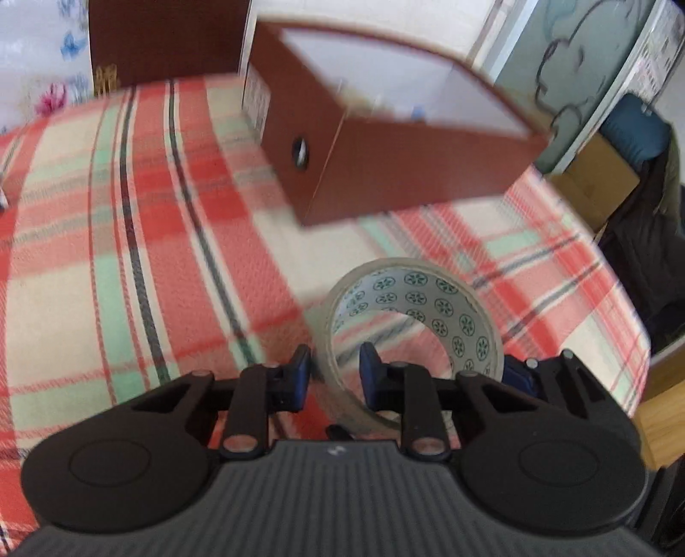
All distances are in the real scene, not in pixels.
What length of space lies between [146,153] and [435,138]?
0.235m

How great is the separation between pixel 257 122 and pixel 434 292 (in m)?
0.218

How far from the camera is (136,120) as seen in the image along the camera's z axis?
0.817 ft

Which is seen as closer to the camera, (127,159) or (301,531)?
(301,531)

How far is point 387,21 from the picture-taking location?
39.7 centimetres

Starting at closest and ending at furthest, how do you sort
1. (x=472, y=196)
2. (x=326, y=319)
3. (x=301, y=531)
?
(x=301, y=531) → (x=326, y=319) → (x=472, y=196)

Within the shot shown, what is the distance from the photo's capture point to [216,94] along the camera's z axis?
297 mm

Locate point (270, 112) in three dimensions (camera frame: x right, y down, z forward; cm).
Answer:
(-5.0, -13.1, 22.8)

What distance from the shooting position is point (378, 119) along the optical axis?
15.6cm

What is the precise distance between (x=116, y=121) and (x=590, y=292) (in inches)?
22.12

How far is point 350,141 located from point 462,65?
1.021 ft

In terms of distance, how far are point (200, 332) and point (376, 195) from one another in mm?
154

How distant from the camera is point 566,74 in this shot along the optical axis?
2.073 feet

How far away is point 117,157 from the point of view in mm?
220

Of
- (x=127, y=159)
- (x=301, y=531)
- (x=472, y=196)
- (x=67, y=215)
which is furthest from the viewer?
(x=472, y=196)

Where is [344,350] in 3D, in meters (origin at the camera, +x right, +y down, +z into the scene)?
(0.007, 0.043, 0.184)

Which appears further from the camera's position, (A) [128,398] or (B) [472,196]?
(B) [472,196]

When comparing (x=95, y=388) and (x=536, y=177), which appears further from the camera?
(x=536, y=177)

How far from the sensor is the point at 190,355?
0.522ft

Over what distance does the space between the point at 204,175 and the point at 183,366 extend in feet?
0.501

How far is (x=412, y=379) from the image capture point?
0.297ft

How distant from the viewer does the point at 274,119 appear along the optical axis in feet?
0.743

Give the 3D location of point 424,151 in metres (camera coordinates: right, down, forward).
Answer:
(0.062, -0.085, 0.200)
